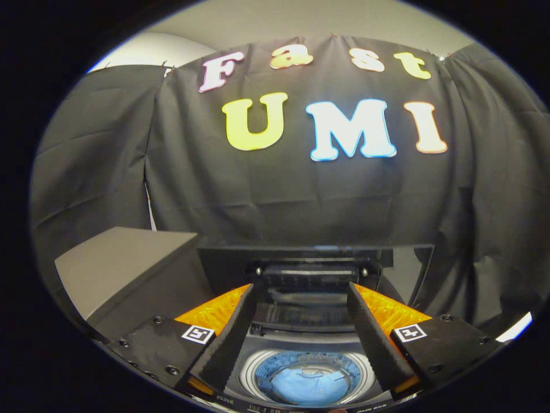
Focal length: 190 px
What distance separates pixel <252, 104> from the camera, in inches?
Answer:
Somewhere near 31.0 inches.
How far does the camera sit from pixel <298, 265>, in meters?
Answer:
Depth: 0.258 meters.
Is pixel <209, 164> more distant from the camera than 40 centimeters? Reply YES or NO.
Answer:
YES
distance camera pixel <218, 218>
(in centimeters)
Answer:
Somewhere near 92.5 centimeters.
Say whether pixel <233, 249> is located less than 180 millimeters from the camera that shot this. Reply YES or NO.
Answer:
NO
